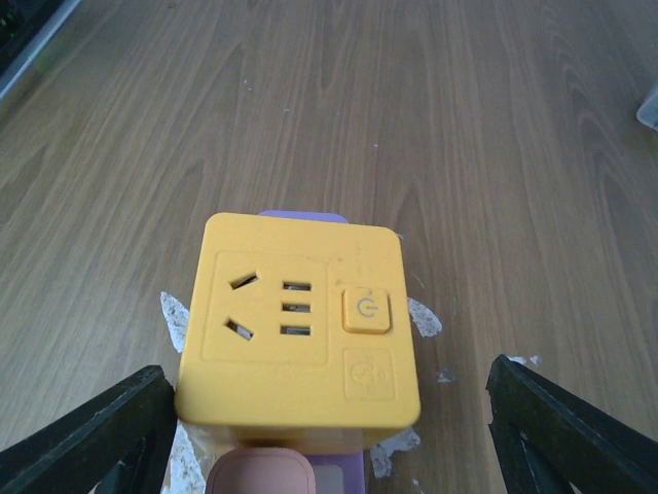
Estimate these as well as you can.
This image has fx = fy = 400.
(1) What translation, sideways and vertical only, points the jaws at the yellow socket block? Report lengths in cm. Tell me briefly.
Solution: Move the gripper 0.8 cm to the left and 0.3 cm up.
